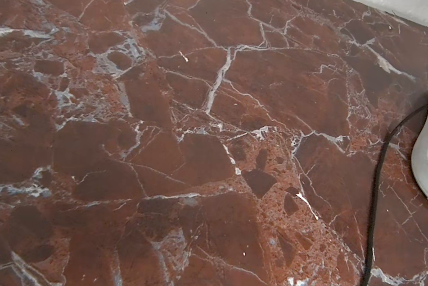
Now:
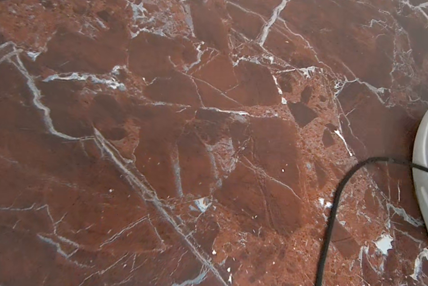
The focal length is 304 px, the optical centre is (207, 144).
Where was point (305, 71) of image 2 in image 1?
[258, 133]
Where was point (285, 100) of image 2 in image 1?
[239, 170]
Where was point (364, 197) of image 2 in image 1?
[337, 265]
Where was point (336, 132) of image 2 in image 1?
[298, 196]
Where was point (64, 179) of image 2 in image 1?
out of view
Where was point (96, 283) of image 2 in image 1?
out of view
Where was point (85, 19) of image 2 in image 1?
out of view
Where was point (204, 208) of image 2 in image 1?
out of view
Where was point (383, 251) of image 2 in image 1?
out of view
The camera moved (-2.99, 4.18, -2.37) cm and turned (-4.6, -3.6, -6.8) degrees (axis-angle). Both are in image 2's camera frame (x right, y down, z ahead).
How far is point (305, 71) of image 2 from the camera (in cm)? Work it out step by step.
Match in image 1: (258, 133)
Lens distortion: small, but non-square pixels can throw off triangulation
Depth ≈ 29.9 cm
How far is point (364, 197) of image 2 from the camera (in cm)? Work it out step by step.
Match in image 1: (337, 265)
Lens distortion: small, but non-square pixels can throw off triangulation
Depth ≈ 27.8 cm
